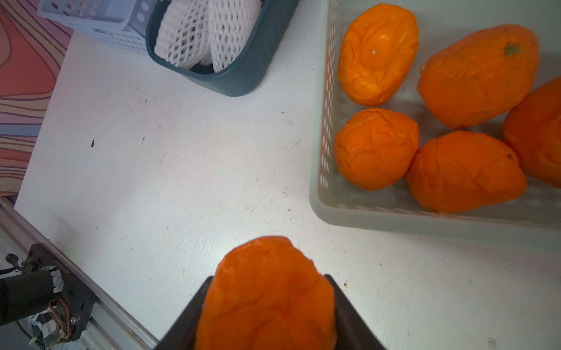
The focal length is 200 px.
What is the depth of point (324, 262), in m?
0.212
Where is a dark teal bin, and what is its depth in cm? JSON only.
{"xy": [240, 77], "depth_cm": 23.1}
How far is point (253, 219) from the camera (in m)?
0.245
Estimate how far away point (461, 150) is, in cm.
14.1
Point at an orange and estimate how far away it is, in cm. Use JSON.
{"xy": [380, 40], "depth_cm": 17.2}
